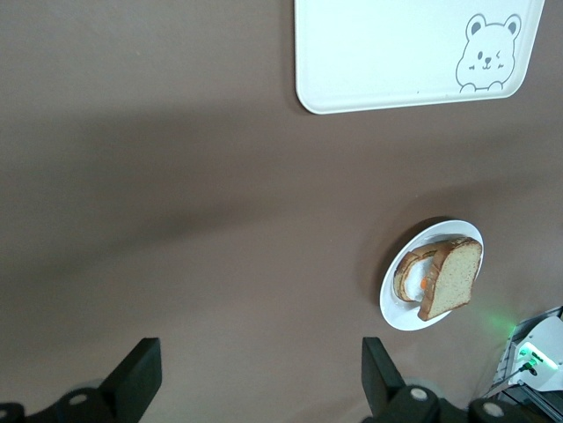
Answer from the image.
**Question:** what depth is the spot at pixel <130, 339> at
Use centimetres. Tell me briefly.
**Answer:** The spot at pixel <130, 339> appears at a camera distance of 44.5 centimeters.

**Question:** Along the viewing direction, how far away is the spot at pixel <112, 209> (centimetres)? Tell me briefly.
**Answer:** The spot at pixel <112, 209> is at a depth of 37.4 centimeters.

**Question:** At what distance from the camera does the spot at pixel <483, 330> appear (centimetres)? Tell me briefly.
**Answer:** The spot at pixel <483, 330> appears at a camera distance of 78.9 centimeters.

